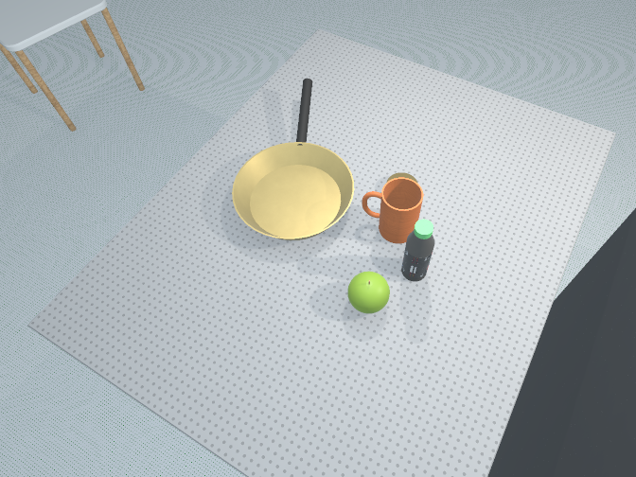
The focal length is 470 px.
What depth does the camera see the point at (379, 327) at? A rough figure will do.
0.81 meters

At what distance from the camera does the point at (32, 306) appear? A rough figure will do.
1.80 meters

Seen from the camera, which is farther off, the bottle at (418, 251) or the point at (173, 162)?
The point at (173, 162)

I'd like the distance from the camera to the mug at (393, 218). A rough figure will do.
0.83 meters

